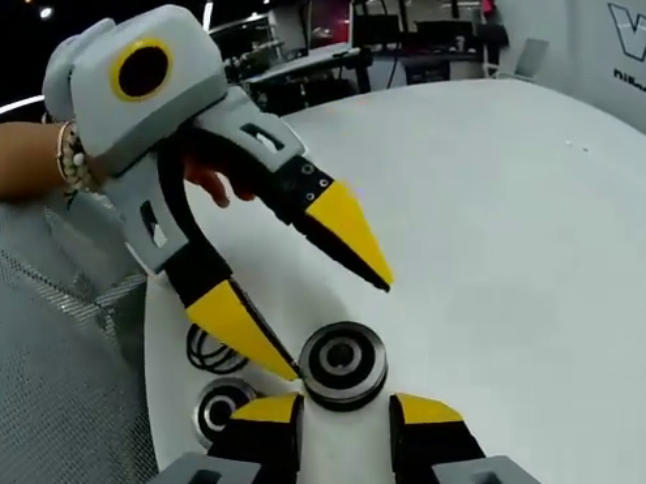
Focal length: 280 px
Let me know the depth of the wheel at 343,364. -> approx. 118 millimeters
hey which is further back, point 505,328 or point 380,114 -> point 380,114
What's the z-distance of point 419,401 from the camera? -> approx. 86 millimeters
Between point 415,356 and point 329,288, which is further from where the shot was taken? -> point 329,288
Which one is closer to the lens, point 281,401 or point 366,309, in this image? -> point 281,401
